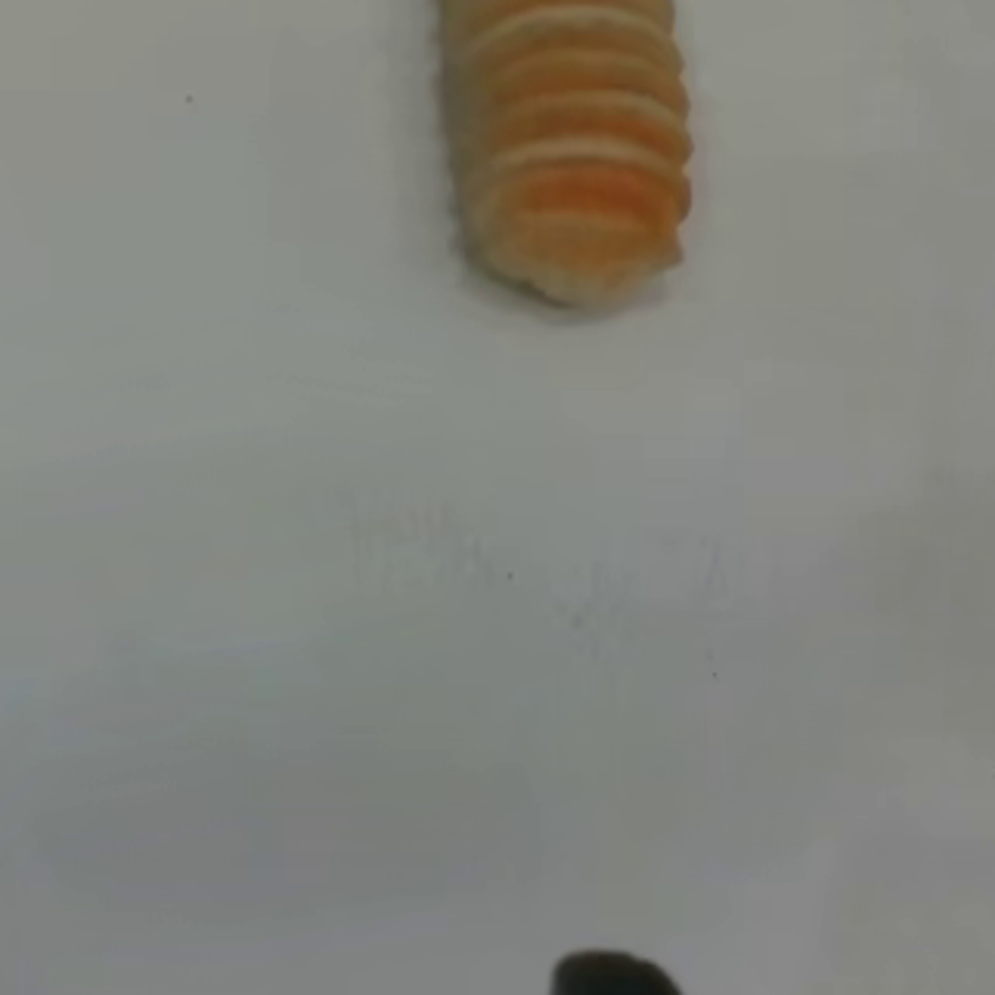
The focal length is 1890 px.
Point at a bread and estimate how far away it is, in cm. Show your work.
Location: (565, 82)
Opposite edges: (441, 106), (685, 91)
Apparent size = √((685 − 441)² + (106 − 91)²) = 244 px
Physical size ≈ 6.9 cm
Distance from the camera = focal length × physical size / apparent size = 1890 × 6.9 / 244 = 53.4 cm
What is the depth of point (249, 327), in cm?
52.5
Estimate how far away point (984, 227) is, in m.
0.533
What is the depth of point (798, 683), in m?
0.473
